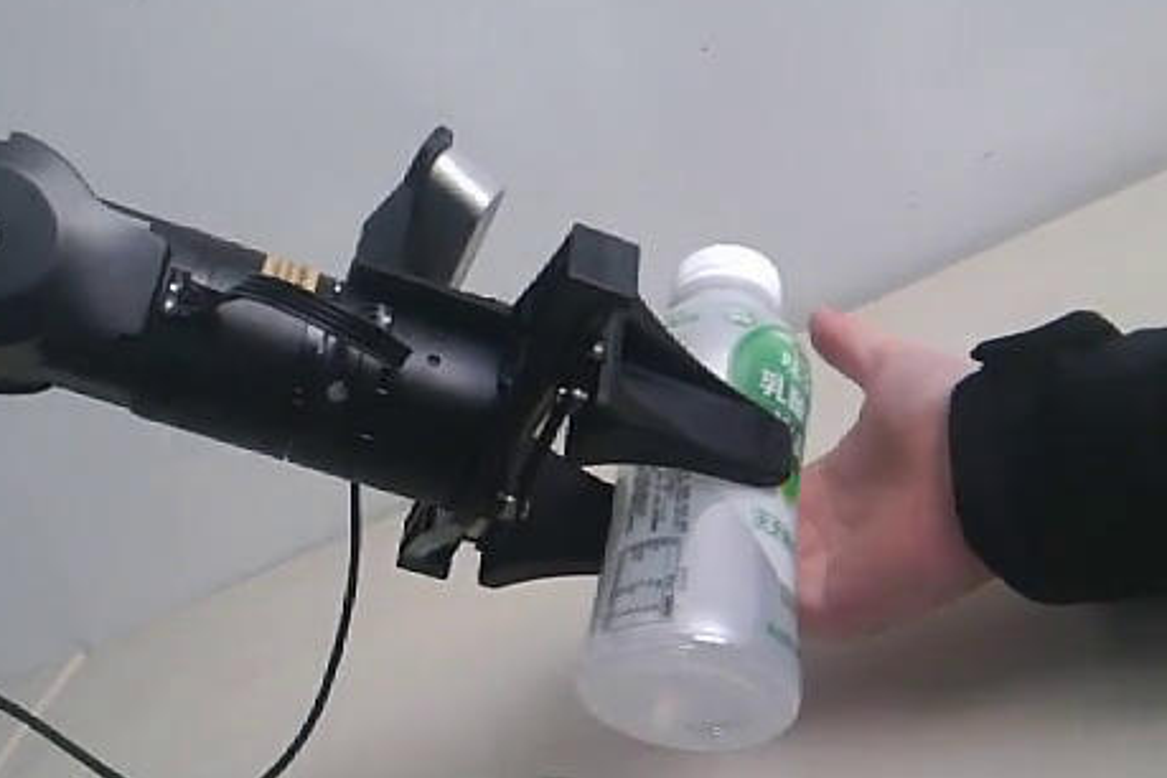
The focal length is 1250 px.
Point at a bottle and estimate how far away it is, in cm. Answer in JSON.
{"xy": [700, 580], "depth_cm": 34.8}
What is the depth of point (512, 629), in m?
0.663
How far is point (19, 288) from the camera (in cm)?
33.0
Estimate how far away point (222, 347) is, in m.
0.346
